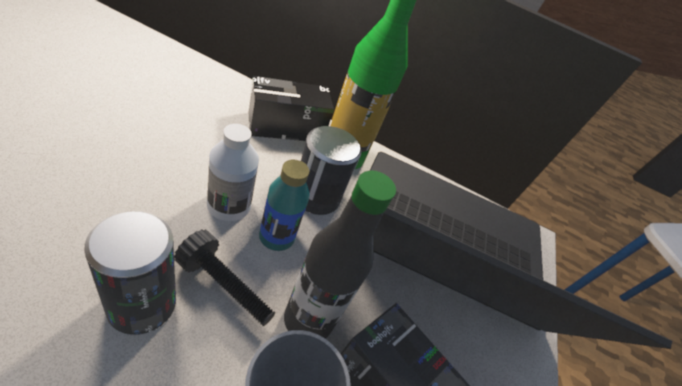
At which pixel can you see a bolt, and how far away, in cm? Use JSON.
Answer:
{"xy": [203, 256], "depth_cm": 43.0}

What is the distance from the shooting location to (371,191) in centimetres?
28.1

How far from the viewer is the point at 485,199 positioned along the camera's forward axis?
673mm

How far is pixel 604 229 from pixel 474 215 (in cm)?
157.3

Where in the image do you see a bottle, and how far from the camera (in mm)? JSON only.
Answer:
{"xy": [339, 259], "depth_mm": 323}

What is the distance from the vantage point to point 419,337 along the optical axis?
0.358m

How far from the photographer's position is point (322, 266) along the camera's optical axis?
1.091 ft

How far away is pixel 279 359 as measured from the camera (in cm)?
34.4

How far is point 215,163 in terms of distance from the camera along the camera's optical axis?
1.460 feet

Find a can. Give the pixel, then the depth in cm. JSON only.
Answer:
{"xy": [329, 166], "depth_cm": 48.5}

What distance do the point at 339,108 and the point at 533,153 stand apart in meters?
0.553

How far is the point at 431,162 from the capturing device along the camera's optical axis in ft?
3.352

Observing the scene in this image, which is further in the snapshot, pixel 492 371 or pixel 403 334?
pixel 492 371

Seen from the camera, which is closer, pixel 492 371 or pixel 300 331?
pixel 300 331

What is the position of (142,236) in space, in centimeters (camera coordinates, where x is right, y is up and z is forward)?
(-16.8, -3.6, 32.7)

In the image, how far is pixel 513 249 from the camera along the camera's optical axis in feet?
1.990

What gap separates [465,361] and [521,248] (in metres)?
0.230

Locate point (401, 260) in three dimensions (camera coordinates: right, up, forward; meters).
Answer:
(0.081, -0.091, 0.516)

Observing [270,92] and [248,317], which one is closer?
[248,317]

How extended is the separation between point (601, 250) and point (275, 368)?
5.970 feet
